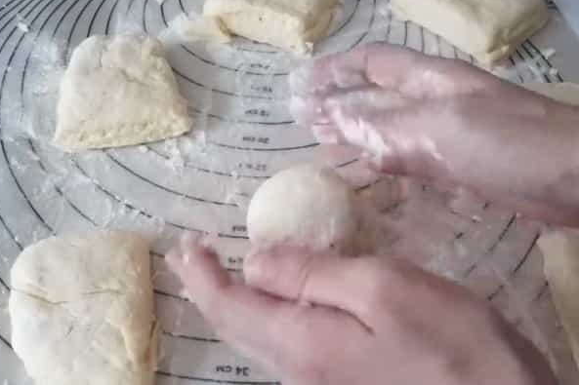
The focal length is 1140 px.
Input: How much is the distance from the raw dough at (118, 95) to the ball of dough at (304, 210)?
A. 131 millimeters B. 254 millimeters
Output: A
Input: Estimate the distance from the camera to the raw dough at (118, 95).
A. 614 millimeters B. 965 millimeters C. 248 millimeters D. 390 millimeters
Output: A
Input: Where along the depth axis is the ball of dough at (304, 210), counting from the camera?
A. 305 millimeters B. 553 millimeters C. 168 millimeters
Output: B
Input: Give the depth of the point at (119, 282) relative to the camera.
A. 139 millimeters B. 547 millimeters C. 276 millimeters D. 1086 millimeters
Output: B
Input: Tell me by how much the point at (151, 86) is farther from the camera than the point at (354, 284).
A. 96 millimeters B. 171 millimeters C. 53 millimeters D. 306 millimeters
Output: B
